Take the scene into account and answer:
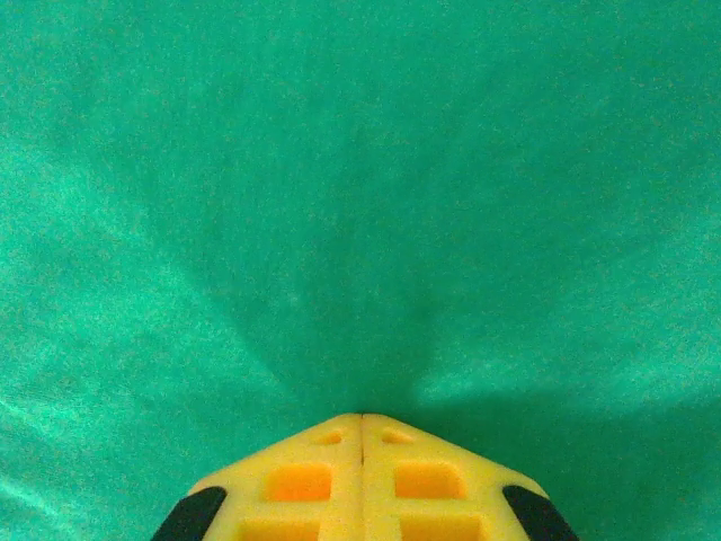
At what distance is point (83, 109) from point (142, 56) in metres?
0.017

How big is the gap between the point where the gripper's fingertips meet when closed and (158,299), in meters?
0.054

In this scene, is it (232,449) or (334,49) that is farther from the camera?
(232,449)

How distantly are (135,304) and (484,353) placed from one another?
0.249 ft

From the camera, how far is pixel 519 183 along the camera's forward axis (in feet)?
0.239

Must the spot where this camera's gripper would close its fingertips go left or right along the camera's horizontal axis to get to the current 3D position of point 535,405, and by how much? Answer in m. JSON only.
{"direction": "right", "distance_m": 0.031}

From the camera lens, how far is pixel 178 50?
8.0cm

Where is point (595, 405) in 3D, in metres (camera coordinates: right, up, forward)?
(0.043, -0.024, 0.078)

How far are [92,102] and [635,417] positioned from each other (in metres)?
0.117

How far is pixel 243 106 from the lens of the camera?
0.082 m

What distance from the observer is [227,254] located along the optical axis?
0.089 m

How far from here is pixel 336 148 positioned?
0.263 ft

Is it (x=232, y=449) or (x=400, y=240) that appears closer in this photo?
(x=400, y=240)

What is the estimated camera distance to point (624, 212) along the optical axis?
0.227ft

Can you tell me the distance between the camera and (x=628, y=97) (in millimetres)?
66

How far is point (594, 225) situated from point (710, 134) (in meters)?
0.019

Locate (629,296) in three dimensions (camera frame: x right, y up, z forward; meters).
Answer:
(0.045, -0.004, 0.072)

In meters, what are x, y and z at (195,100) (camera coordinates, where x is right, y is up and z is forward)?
(-0.030, 0.032, 0.083)

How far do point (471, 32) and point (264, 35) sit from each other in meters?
0.035

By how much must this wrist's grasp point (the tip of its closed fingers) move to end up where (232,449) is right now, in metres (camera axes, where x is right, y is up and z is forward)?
(-0.030, -0.006, 0.010)

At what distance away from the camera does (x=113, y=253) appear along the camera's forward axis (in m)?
0.098

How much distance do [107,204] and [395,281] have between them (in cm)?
6.5

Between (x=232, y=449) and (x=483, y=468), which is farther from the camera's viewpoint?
(x=232, y=449)

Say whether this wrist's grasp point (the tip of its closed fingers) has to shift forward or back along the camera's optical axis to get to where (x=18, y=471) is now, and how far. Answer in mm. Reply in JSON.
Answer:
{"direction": "forward", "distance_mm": 27}

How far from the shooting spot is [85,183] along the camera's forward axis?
0.309ft
